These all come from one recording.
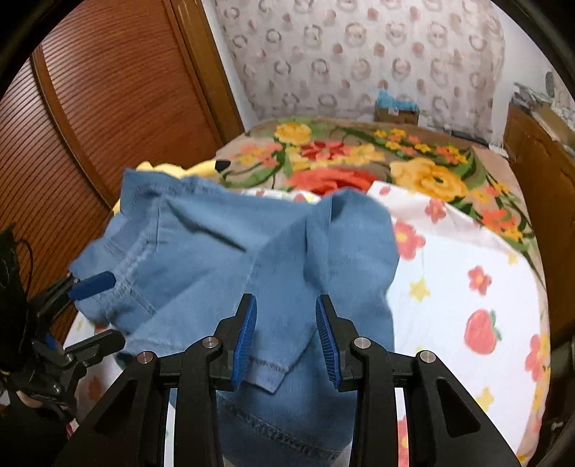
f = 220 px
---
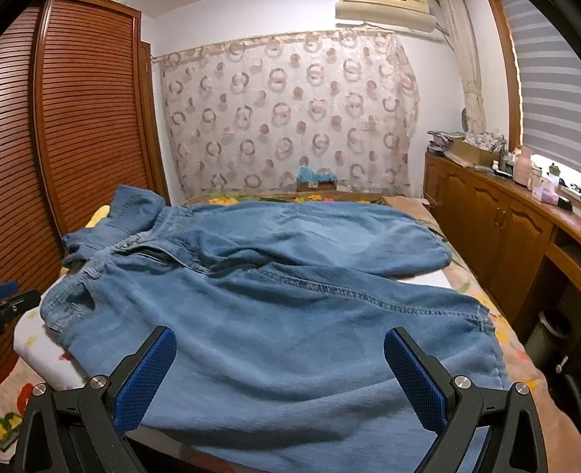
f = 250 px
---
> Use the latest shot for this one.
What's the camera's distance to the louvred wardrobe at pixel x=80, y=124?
75.1 cm
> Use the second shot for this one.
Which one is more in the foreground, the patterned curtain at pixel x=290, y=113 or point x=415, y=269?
Point x=415, y=269
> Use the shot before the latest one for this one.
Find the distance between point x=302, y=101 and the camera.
160.1 cm
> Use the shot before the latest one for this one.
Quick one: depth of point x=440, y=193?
59.9 cm
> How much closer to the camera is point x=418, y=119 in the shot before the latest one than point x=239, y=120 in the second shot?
75.3 cm
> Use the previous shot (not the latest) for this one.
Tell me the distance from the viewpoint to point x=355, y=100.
142.2 cm
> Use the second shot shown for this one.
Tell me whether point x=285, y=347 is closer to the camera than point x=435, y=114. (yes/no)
Yes
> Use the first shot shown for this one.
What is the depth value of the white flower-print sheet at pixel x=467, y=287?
20.2 cm
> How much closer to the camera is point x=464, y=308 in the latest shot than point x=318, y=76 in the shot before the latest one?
115.1 cm
